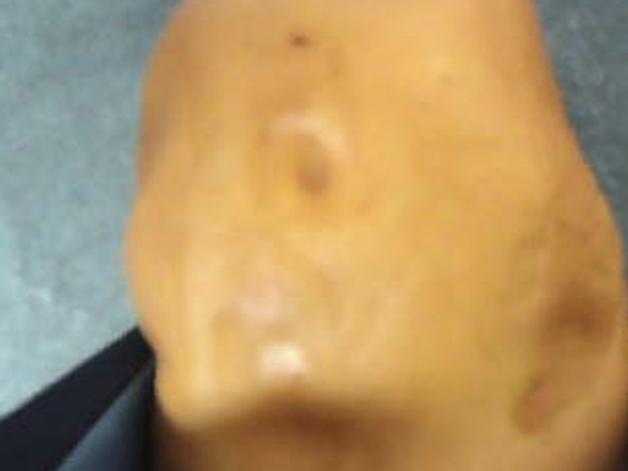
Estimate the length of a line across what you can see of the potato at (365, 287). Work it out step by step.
True size ~ 5.2 cm
Opposite edges: (138, 317), (621, 255)
Size in the image = sqrt((621 - 138)**2 + (317 - 255)**2) = 487 px
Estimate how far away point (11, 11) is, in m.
0.171
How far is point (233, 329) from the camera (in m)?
0.088
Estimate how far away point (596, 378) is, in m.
0.094
